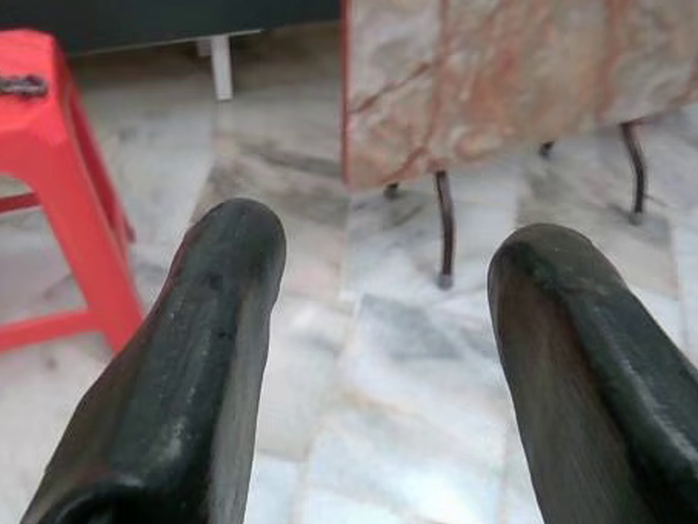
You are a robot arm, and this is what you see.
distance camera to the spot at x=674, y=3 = 981 millimetres
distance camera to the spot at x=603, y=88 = 1026 millimetres
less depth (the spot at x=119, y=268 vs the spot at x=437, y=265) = The spot at x=119, y=268
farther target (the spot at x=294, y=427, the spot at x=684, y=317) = The spot at x=684, y=317
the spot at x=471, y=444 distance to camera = 907 millimetres
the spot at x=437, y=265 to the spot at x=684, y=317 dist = 432 millimetres
